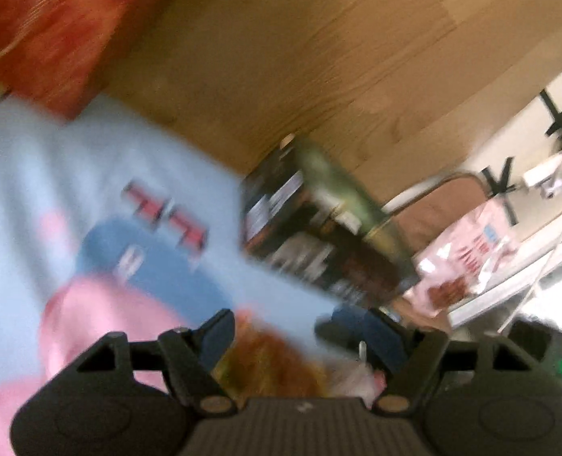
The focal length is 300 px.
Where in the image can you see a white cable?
(555, 247)

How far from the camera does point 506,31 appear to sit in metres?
0.221

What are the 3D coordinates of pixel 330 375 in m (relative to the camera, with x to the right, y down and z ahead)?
(0.041, 0.127, 0.233)

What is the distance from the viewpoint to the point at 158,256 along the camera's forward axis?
0.632 feet

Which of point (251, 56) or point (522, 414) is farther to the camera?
point (251, 56)

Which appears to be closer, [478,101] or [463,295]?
[478,101]

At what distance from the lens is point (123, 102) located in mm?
259

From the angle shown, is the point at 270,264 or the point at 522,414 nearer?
the point at 522,414

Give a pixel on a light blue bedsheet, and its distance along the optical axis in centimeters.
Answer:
(55,178), 15.8 centimeters

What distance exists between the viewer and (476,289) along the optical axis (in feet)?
1.494

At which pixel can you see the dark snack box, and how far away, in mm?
[321, 234], 248 mm

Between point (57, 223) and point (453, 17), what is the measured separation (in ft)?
1.298

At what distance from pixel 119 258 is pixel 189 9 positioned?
238mm

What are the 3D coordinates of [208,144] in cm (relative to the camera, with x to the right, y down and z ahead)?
(-8.3, -9.4, 32.4)

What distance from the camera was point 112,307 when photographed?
0.146 metres

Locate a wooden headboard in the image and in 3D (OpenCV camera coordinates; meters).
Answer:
(337, 61), at (0.056, -0.177, 0.279)

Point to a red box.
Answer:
[51,37]

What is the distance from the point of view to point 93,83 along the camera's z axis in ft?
0.644

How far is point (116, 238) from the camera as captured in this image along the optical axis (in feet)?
0.572

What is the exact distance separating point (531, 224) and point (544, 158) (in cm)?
21.8

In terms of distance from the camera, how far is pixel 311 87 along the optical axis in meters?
0.303

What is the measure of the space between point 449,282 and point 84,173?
1.653 feet

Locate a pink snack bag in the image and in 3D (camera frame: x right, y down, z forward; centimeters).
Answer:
(464, 262), at (28.7, 5.2, 40.7)
